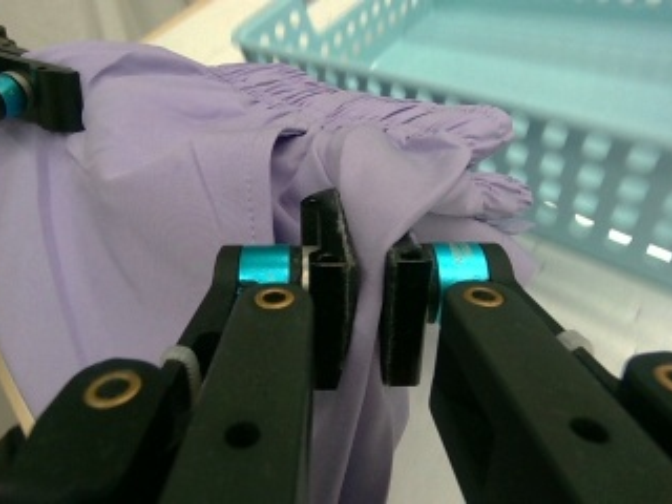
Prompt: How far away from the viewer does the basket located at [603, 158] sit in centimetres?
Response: 16.8cm

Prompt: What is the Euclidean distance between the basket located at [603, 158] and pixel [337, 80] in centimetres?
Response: 13.1cm

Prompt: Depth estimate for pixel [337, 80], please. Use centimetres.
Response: 23.7cm

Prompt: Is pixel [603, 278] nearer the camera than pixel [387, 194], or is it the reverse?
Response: Pixel [387, 194]

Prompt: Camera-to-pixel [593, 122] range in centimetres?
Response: 16.0cm

